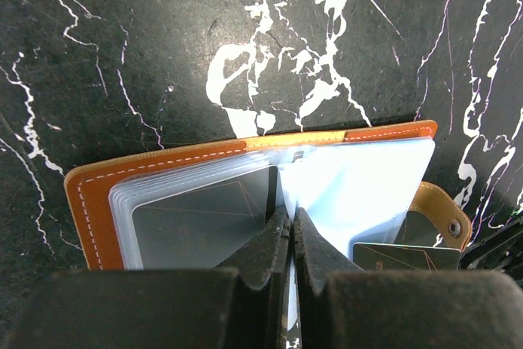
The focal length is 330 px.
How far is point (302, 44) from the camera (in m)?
0.11
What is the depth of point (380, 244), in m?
0.16
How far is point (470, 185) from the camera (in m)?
0.23
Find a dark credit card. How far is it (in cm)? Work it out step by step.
Position in the image: (375, 256)
Edges: (353, 256), (458, 260)
Span in the image = √((458 − 353)² + (260 − 256)²) = 105 px
Actual span ≈ 5.3 cm
Distance from the camera = focal length × actual span / span in the image = 330 × 5.3 / 105 = 16.7 cm
